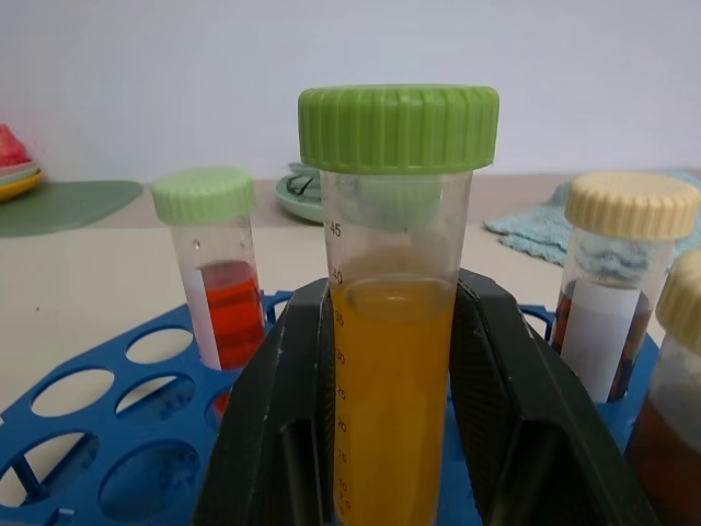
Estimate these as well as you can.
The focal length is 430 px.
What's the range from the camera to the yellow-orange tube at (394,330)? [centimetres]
8
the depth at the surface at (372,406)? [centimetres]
9
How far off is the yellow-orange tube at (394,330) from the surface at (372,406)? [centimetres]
2
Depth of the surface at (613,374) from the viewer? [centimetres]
15
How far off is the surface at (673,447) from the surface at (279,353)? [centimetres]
10
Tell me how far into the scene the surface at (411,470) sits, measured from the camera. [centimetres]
9
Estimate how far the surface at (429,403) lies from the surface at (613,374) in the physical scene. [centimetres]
10
